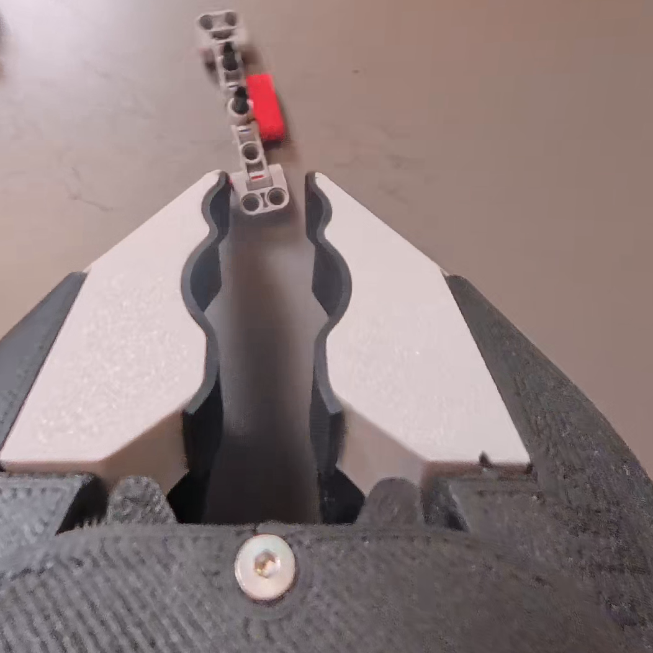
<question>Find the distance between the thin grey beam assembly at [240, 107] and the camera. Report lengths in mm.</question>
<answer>149 millimeters.</answer>
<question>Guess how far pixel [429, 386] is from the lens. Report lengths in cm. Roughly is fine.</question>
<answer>8 centimeters.</answer>
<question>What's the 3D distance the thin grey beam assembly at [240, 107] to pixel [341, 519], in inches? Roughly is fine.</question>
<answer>5 inches.</answer>
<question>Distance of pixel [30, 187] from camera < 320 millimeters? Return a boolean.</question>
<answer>True</answer>
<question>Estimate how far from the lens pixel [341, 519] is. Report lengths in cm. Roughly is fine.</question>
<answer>15 centimeters.</answer>
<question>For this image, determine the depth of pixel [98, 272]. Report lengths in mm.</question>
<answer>90 millimeters.</answer>
